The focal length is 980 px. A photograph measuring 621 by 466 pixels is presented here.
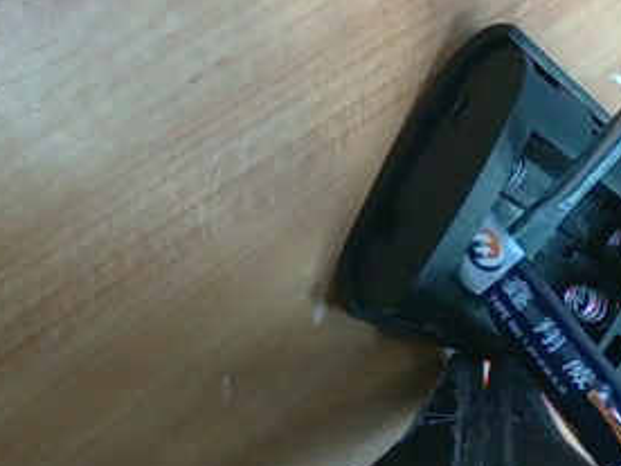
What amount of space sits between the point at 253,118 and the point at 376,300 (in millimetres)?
29

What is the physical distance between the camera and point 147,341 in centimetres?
10.7

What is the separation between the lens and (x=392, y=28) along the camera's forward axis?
0.114m

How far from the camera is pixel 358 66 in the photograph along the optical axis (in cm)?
11.3

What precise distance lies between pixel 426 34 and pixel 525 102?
0.57 inches

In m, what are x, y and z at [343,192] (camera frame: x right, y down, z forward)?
(0.004, -0.005, 0.119)

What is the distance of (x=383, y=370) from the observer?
0.448ft

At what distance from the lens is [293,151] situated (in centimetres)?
11.1

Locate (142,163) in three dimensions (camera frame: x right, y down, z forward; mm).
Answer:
(-16, -7, 99)

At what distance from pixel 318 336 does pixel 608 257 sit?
0.048m

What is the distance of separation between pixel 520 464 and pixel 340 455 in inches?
1.77

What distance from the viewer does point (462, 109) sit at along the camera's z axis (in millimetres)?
120

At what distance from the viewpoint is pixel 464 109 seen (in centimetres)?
12.0

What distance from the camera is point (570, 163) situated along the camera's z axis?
123 millimetres

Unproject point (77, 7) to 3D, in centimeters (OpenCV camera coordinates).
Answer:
(-1.9, -1.9, 8.9)

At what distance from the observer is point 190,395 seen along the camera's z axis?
4.48 inches

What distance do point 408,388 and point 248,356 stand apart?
0.033m

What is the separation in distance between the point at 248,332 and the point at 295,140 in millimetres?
23
